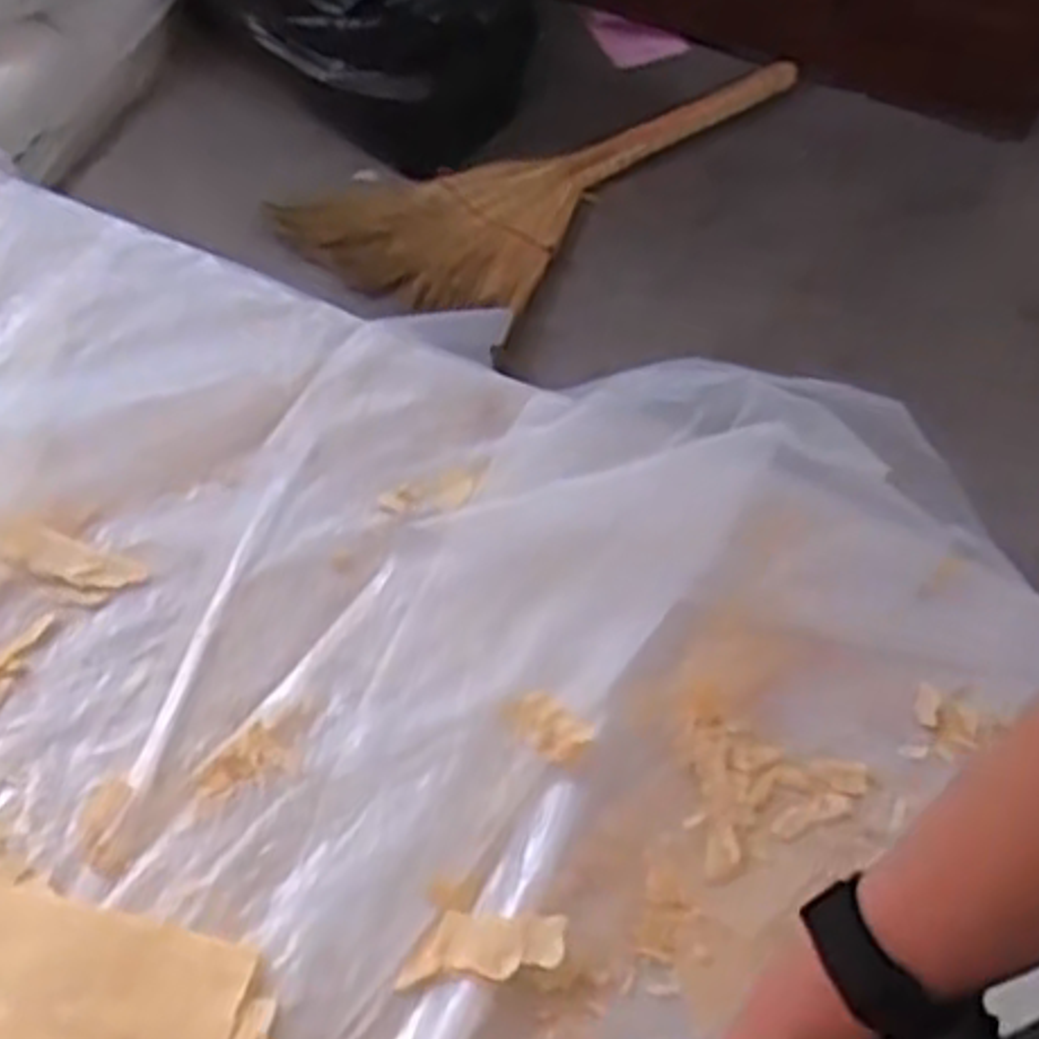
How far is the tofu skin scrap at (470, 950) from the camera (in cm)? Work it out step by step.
Edge pixels: (404, 964), (565, 951)
Physical size ≈ 9.5 cm
Size in pixels = √((565 − 404)² + (964 − 951)²) = 162 px
Focal length ≈ 1310 px
Distance from the camera = focal length × physical size / size in pixels = 1310 × 9.5 / 162 = 76.8 cm
